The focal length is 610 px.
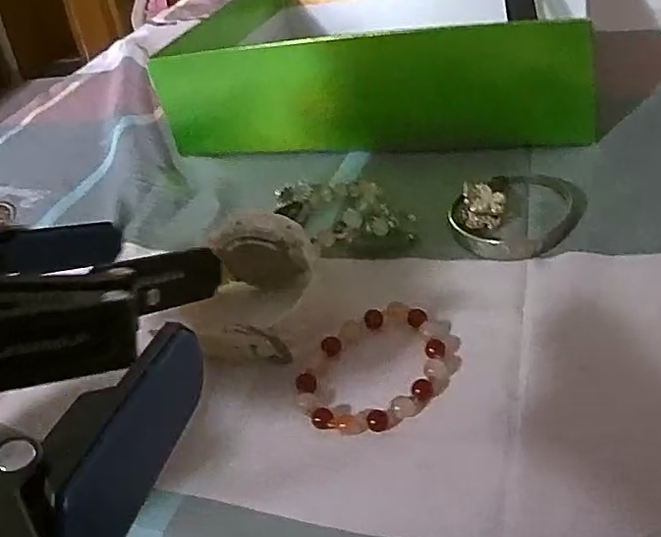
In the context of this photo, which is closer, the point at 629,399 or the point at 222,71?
the point at 629,399

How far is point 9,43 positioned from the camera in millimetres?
3746

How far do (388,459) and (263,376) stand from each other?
0.214 ft

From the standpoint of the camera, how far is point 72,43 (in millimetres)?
3558

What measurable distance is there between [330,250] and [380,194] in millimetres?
46

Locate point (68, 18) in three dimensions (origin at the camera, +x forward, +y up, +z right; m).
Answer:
(3.212, 1.405, -1.662)

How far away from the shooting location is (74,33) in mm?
3263

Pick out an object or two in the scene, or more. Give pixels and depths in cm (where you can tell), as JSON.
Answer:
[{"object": "white watch", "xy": [264, 258], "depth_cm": 25.5}, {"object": "pale bead bracelet", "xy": [353, 214]}, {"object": "green box", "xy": [382, 96], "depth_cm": 32.3}, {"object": "red-and-pink bead bracelet", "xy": [377, 366]}, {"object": "silver bangle", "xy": [520, 209]}]

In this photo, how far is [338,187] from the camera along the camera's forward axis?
0.33 m

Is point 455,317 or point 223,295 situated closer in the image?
point 455,317

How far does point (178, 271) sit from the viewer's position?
0.20 meters

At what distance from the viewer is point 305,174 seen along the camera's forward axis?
35.1 cm

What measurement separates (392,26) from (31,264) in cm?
37.6

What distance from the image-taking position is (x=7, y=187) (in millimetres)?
451

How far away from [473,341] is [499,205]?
0.08 m

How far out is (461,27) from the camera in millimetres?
280

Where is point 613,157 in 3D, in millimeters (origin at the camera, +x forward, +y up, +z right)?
(288, 56, 147)

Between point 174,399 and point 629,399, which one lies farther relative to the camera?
point 629,399
